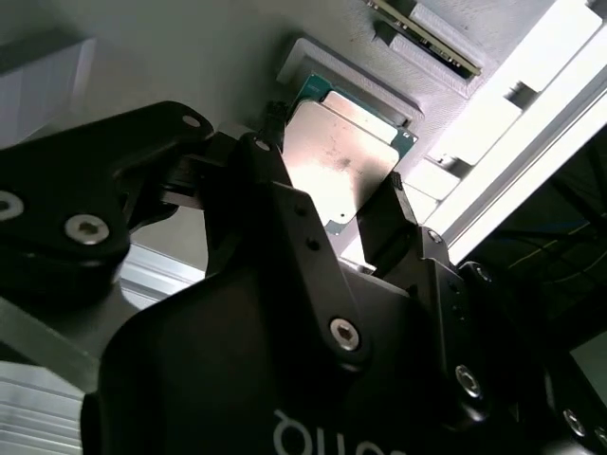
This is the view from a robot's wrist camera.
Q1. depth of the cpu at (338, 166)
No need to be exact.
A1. 6 inches

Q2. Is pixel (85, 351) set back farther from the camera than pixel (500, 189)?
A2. no

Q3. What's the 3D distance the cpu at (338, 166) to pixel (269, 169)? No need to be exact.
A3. 2 inches

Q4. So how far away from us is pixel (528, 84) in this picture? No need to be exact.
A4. 6 inches

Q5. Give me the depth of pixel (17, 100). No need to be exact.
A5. 5 inches

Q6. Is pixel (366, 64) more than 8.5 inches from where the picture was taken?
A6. no

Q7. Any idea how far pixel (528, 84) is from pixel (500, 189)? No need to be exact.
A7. 2 inches

